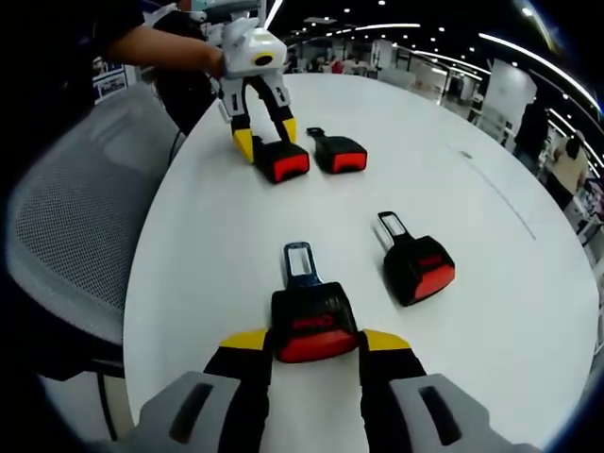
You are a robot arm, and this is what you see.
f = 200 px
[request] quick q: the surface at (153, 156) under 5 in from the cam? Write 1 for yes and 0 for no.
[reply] 0
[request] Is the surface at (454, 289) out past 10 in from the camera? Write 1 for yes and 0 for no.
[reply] 0
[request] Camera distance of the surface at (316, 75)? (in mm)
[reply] 1060
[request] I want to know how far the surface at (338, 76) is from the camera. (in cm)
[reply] 106.5
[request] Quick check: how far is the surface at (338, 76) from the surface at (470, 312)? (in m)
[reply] 1.499
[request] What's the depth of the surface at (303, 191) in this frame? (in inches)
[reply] 8.9
